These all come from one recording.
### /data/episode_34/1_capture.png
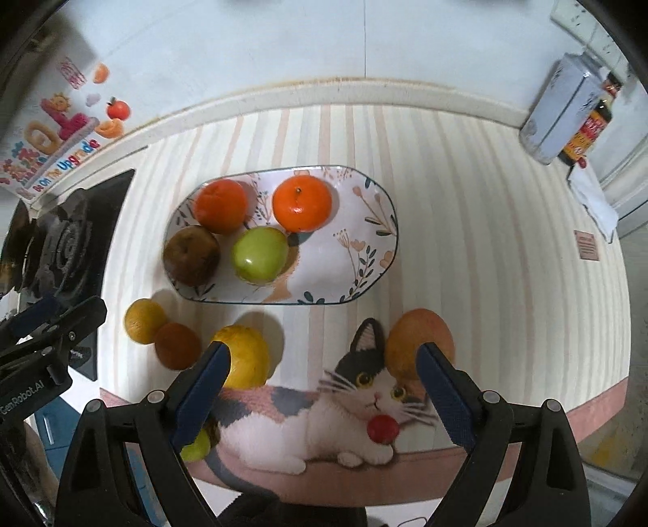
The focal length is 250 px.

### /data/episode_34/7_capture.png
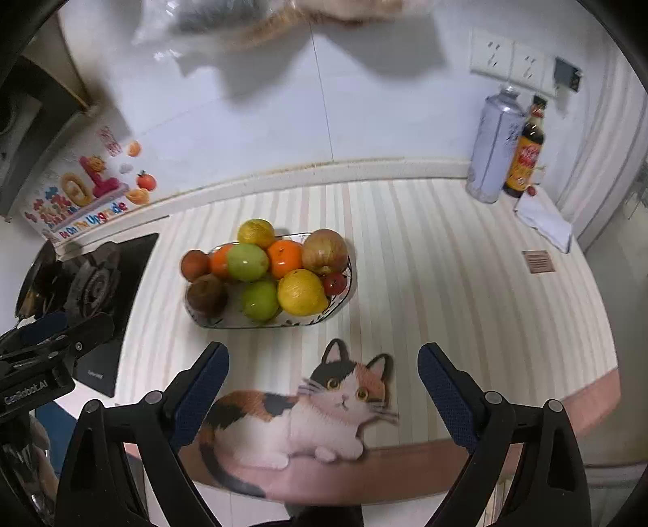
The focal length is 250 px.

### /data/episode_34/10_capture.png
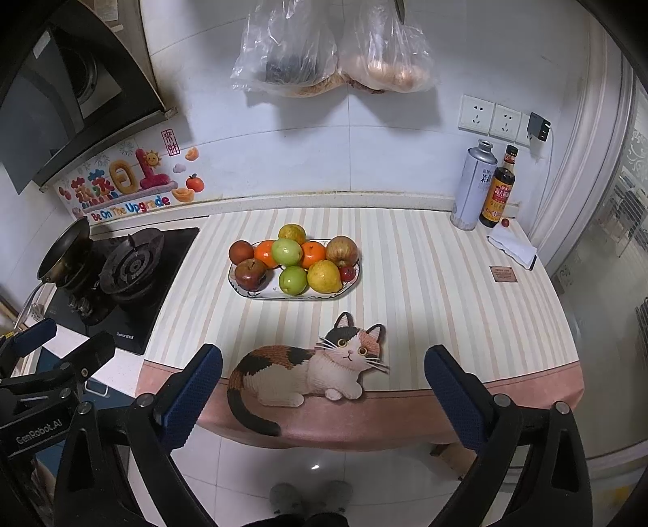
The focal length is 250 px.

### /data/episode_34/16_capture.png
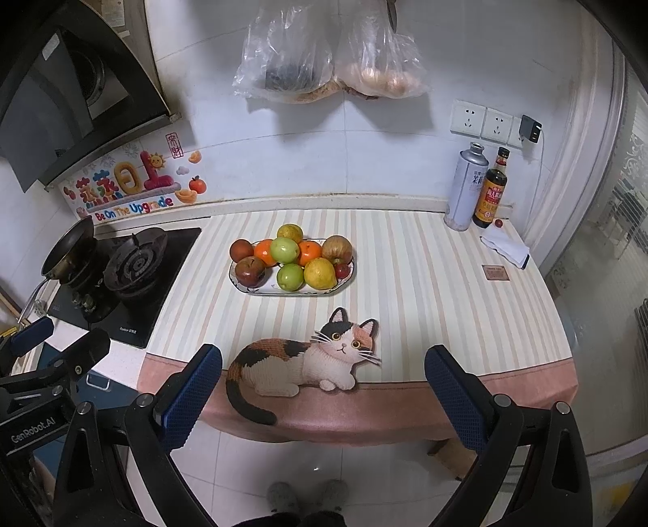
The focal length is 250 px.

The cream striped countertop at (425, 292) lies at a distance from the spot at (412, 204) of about 0.29 m.
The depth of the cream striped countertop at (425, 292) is 0.51 m.
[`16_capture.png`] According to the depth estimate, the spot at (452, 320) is 0.46 m from the camera.
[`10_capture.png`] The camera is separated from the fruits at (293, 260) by 0.48 m.
